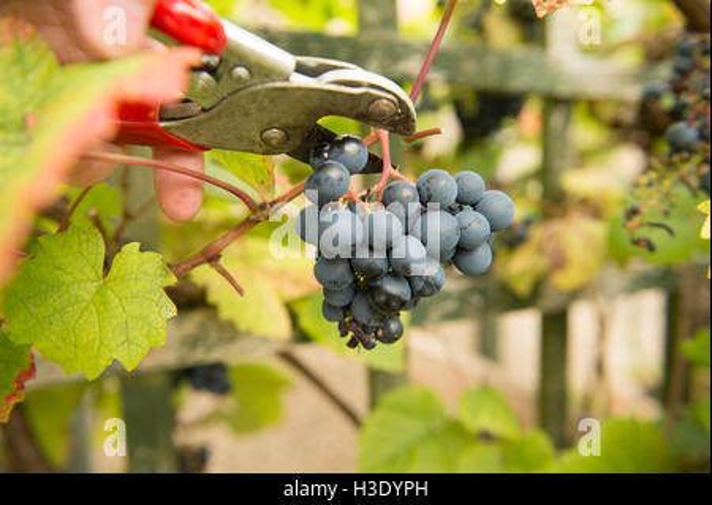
The distance from the camera to the bunch of grapes located at (393, 239) is 11 inches.
The distance from the camera to the metal shear blade located at (282, 102) is 11 inches.
The distance from the camera to the wooden post located at (554, 197) is 26 inches.
The distance from the camera to the vine stem located at (173, 170) is 12 inches.
The distance from the camera to the point at (383, 417) is 21 inches.
